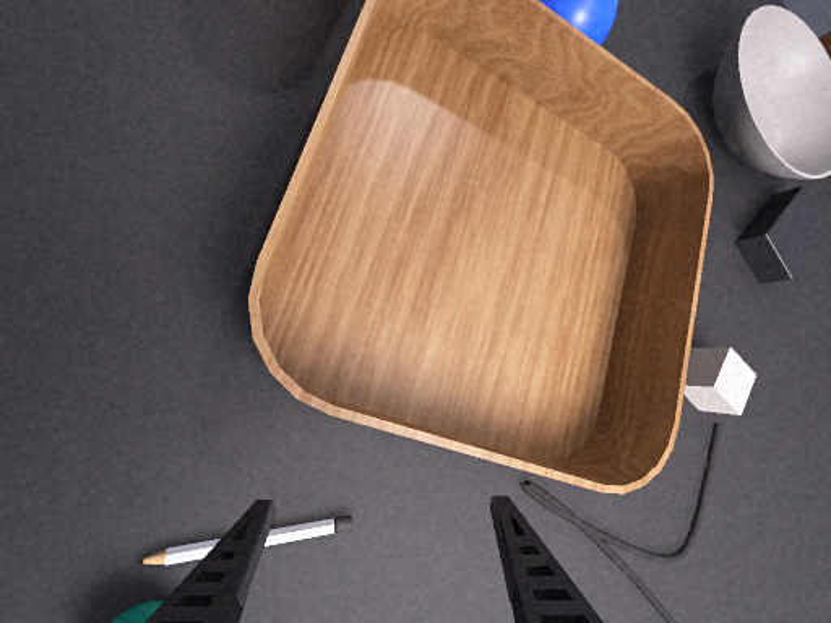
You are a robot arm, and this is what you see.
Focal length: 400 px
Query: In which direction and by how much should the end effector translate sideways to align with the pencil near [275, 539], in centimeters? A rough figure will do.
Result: 6 cm to the left
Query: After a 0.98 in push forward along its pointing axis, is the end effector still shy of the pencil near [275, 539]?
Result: yes
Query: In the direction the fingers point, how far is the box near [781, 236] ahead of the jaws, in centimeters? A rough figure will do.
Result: 26 cm
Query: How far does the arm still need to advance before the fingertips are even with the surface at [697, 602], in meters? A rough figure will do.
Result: 0.10 m
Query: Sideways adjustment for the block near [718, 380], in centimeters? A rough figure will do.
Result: 24 cm to the right
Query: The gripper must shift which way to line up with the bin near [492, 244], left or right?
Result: right
